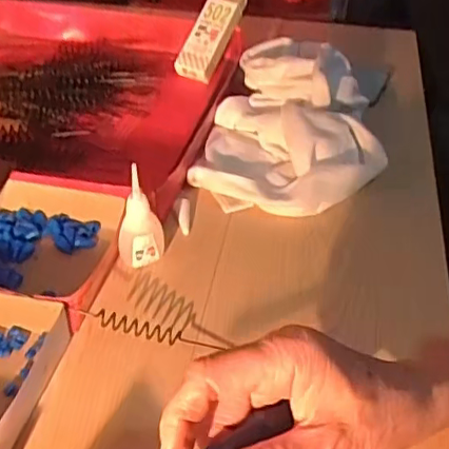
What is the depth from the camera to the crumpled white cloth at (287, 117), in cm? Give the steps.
Edges: (188, 169), (385, 168)
True size across the line of sight: about 19.8 cm
Size in the image = sqrt((385 - 188)^2 + (169 - 168)^2) = 197 px
Focal length: about 610 px
Depth = focal length * true size / size in the image = 610 * 19.8 / 197 = 61.3 cm
